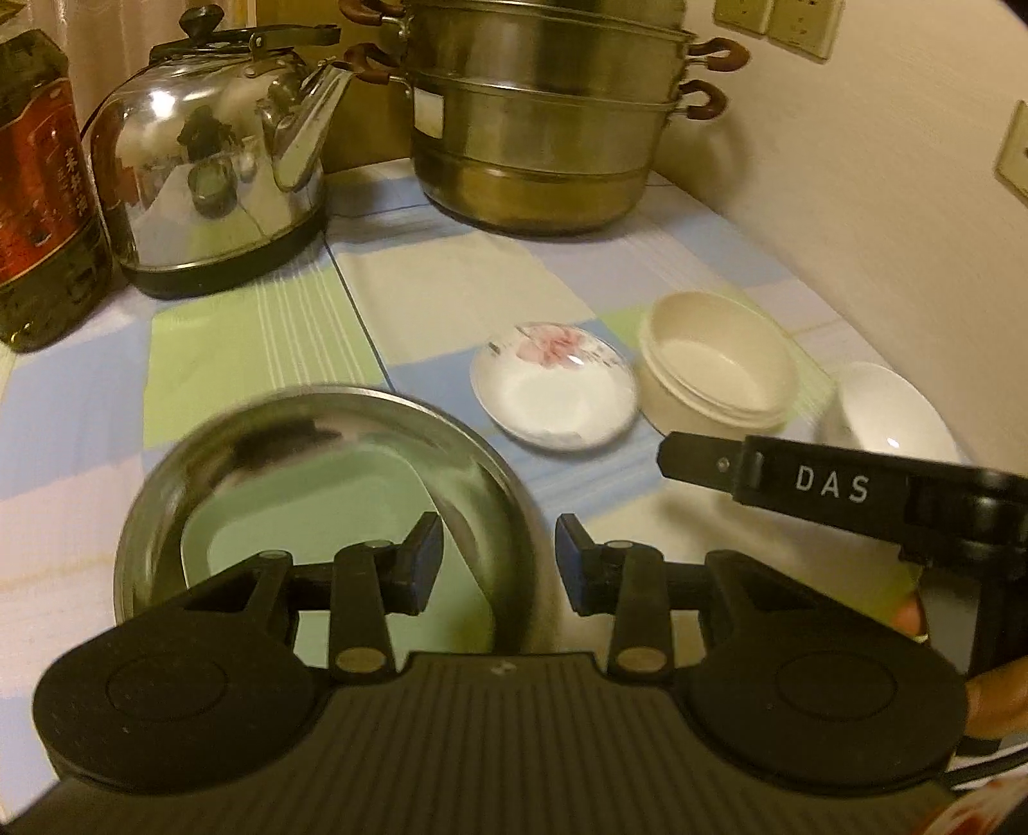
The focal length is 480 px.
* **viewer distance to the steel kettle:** 0.28 meters
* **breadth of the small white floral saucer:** 0.10 meters
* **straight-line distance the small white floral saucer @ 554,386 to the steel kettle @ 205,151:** 0.33 meters
